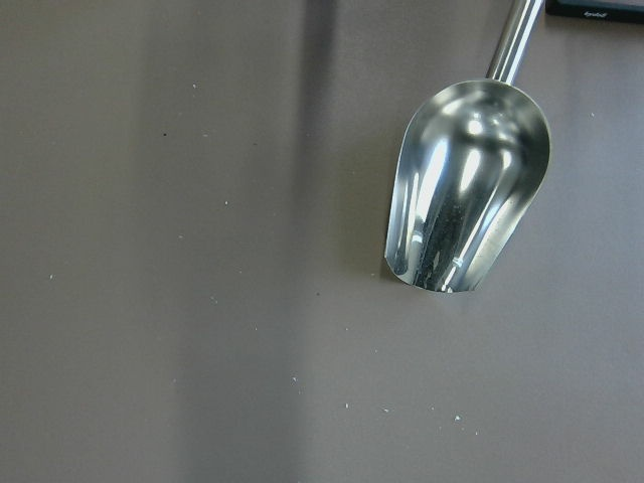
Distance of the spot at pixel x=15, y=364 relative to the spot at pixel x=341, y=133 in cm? 30.1
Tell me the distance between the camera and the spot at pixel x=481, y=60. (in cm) 35.1
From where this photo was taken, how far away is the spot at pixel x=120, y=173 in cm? 35.3
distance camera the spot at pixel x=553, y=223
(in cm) 34.4
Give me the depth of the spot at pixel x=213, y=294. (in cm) 34.7
